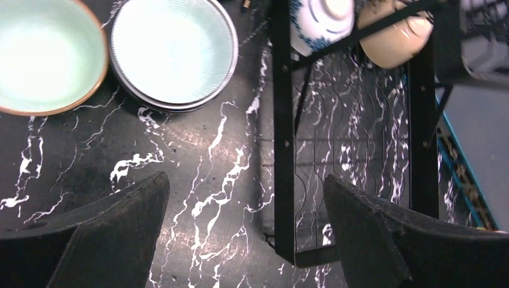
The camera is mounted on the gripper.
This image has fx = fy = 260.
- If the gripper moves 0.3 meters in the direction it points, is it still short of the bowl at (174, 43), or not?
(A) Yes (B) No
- B
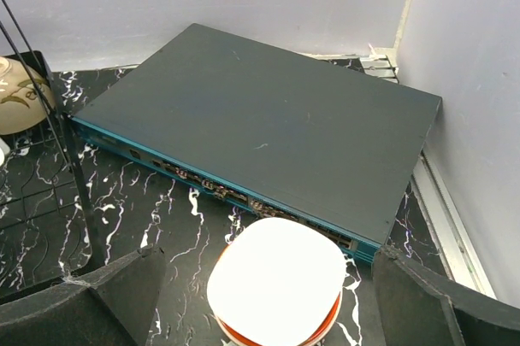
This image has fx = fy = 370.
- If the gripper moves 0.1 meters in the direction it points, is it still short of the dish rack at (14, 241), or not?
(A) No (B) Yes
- B
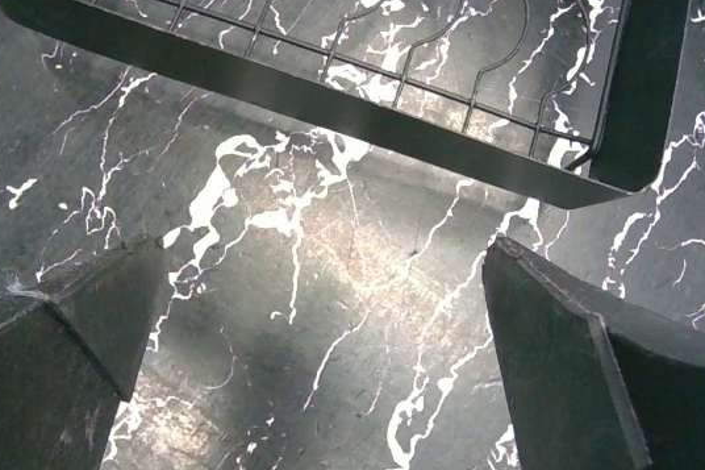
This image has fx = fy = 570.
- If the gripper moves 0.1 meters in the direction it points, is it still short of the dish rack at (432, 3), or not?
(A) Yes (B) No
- A
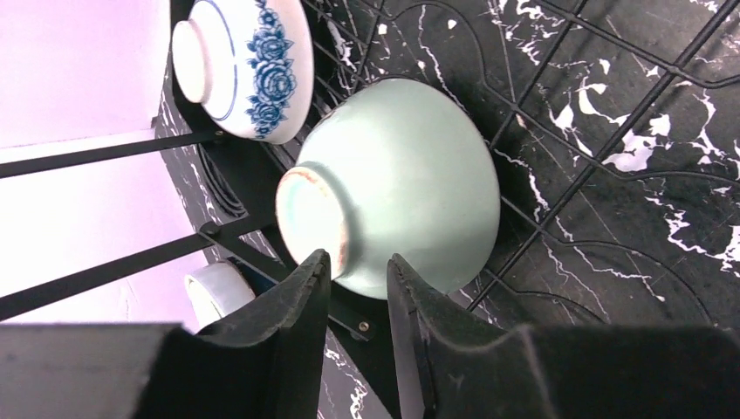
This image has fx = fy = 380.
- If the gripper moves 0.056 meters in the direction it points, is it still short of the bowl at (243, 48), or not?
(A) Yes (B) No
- A
